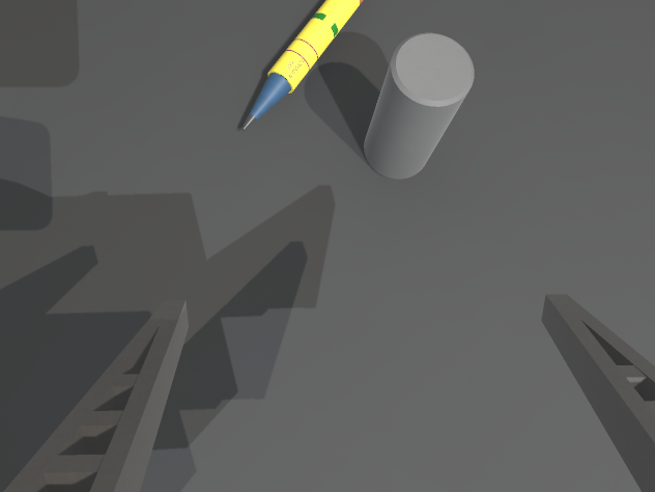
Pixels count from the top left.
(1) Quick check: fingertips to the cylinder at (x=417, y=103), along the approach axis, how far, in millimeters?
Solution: approx. 86 millimeters
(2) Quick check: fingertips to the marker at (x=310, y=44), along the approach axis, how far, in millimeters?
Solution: approx. 155 millimeters
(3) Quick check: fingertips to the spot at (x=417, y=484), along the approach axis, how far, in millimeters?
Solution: approx. 54 millimeters
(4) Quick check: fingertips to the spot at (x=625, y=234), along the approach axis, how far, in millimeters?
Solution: approx. 119 millimeters
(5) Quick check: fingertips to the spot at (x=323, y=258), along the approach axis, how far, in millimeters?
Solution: approx. 106 millimeters
